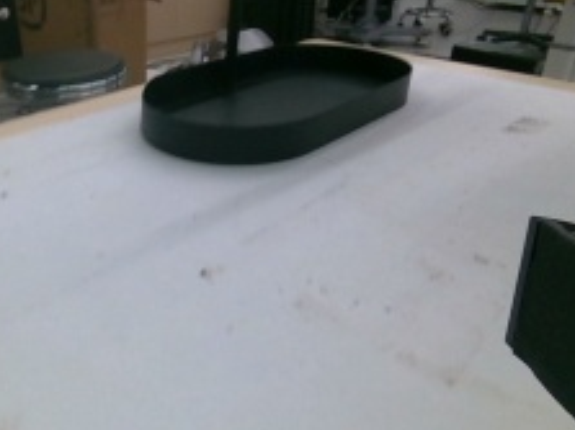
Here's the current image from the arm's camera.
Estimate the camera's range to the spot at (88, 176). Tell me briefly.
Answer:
The spot at (88, 176) sits about 36.8 centimeters away.
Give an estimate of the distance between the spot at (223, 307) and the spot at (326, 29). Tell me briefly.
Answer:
Around 362.5 centimeters.
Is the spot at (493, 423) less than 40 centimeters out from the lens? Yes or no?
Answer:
yes
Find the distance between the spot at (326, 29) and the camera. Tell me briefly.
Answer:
The spot at (326, 29) sits about 366.0 centimeters away.
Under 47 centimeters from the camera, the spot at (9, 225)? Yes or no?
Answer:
yes
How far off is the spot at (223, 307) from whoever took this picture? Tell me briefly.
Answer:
Close to 26.0 centimeters.
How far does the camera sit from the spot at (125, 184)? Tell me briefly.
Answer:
About 36.2 centimeters from the camera.
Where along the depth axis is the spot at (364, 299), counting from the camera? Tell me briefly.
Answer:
Its depth is about 27.7 centimeters.
